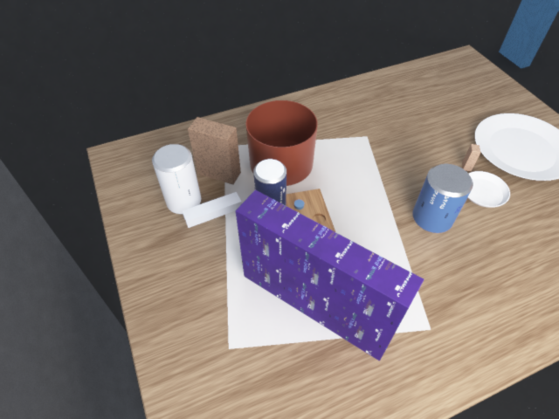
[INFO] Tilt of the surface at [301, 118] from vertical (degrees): 1 degree
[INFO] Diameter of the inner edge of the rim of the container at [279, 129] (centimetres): 13.0cm
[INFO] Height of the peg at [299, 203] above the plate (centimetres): 0.7cm
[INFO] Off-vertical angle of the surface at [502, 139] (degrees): 90 degrees
